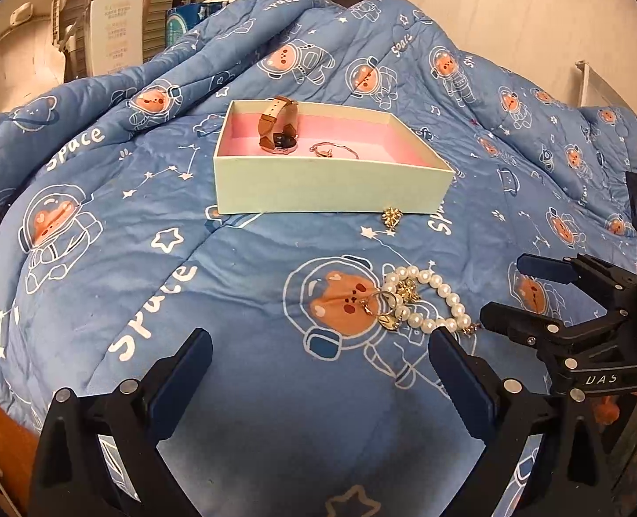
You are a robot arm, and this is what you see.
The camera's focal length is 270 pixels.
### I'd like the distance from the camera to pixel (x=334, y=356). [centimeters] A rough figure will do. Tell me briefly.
About 14 centimetres.

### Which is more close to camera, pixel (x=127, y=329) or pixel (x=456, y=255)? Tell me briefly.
Pretty sure it's pixel (x=127, y=329).

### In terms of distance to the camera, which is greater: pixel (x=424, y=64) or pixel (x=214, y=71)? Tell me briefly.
It's pixel (x=424, y=64).

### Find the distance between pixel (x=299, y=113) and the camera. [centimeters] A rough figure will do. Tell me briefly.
The depth is 28 centimetres.

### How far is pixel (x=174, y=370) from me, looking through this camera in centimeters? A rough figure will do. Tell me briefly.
About 8 centimetres from the camera.

